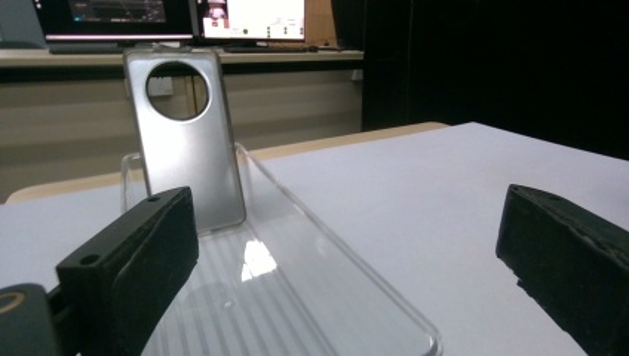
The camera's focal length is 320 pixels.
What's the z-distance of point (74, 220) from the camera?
0.317m
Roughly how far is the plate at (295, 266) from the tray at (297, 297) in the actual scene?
0.022m
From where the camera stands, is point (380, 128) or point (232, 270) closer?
point (232, 270)
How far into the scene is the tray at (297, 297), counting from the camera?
0.225m
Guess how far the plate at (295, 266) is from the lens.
0.225m
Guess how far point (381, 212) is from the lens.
0.342m
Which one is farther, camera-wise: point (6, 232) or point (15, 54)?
point (15, 54)
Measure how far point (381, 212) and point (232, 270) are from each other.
0.167m
